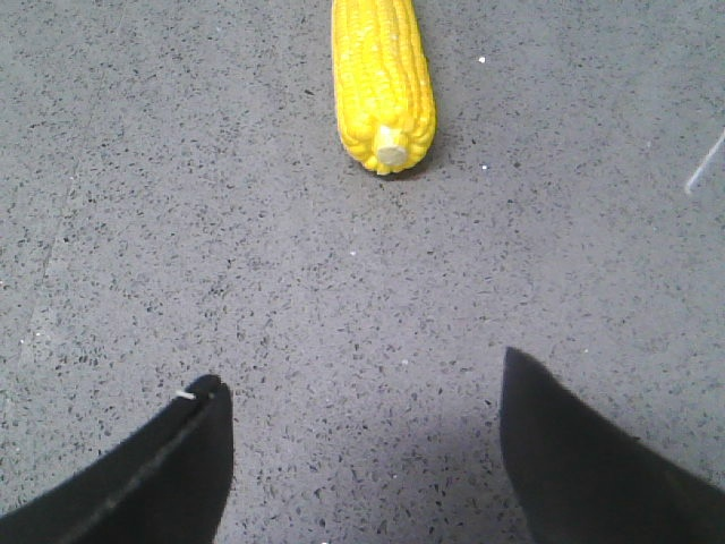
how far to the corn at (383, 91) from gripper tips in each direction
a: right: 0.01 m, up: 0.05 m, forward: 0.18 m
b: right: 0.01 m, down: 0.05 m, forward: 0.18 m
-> a
